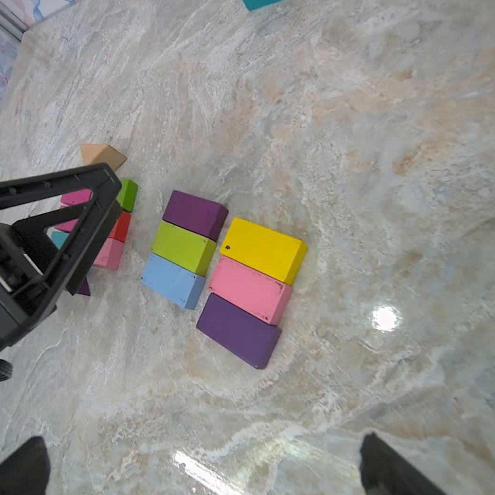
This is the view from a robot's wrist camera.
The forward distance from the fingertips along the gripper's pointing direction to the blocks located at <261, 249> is 0.157 m.
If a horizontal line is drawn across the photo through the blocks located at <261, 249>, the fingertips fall below it.
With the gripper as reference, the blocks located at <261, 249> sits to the right.
